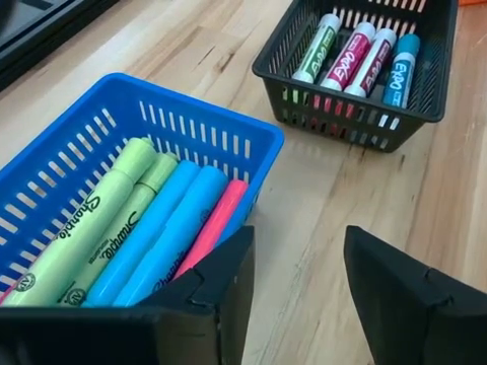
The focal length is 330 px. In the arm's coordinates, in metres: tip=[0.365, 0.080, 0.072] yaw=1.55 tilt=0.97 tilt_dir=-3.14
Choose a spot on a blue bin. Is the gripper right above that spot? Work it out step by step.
Blue bin: pixel (4, 224)
Going straight down, the gripper lands at: (296, 310)
Offset right in the image ≈ -0.142 m
Offset up in the image ≈ 0.028 m
Image right, in the arm's axes = (cos(yaw), sin(yaw)) = (cos(1.55), sin(1.55)) = (0.021, 1.000)
Image up, in the arm's axes = (-sin(yaw), cos(yaw)) = (-1.000, 0.021)
Move = offset right * image right + offset up * image up = -0.142 * (0.021, 1.000) + 0.028 * (-1.000, 0.021) = (-0.031, -0.141) m
Goal = tip + move = (0.365, 0.080) + (-0.031, -0.141) = (0.334, -0.061) m
Length of the move = sqrt((-0.031)^2 + (-0.141)^2) = 0.144 m
Lined up (within 0.02 m)? 0.144 >= 0.02, so no
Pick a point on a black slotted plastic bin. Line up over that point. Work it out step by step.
Black slotted plastic bin: pixel (349, 118)
Going straight down, the gripper lands at: (296, 310)
Offset right in the image ≈ 0.036 m
Offset up in the image ≈ 0.106 m
Image right, in the arm's axes = (cos(yaw), sin(yaw)) = (cos(1.55), sin(1.55)) = (0.021, 1.000)
Image up, in the arm's axes = (-sin(yaw), cos(yaw)) = (-1.000, 0.021)
Move = offset right * image right + offset up * image up = 0.036 * (0.021, 1.000) + 0.106 * (-1.000, 0.021) = (-0.105, 0.038) m
Goal = tip + move = (0.365, 0.080) + (-0.105, 0.038) = (0.260, 0.118) m
Length of the move = sqrt((-0.105)^2 + 0.038^2) = 0.112 m
Lined up before the move (within 0.02 m)? 0.112 >= 0.02, so no
